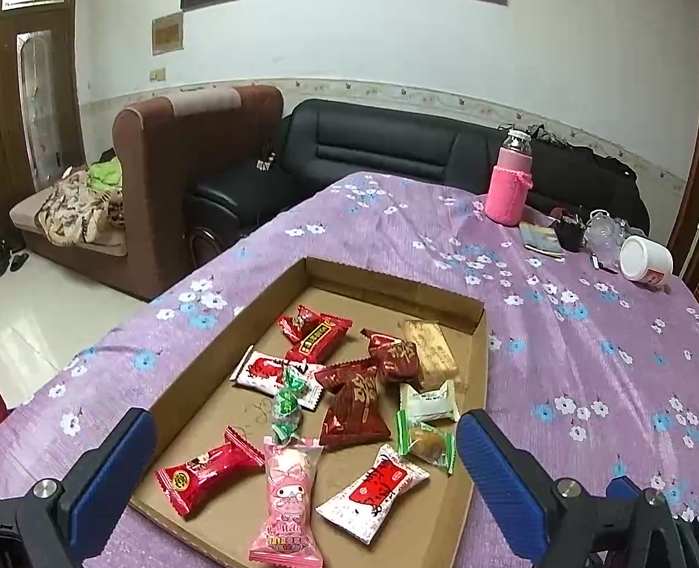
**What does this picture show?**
A robot gripper is over a shallow cardboard box of wrapped sweets and snacks on a table with a purple flowered cloth, with a black sofa behind it.

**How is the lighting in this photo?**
Fairly even indoor light

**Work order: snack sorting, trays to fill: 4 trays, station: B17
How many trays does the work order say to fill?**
4 trays

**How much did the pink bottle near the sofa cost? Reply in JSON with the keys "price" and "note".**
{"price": null, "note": "The photo doesn't show what the bottle cost."}

**Say how far the tan biscuit pack near (x=429, y=346) is from the purple flowered tablecloth near (x=600, y=381). (Unit: inches)**
Approx. 8.6 in.

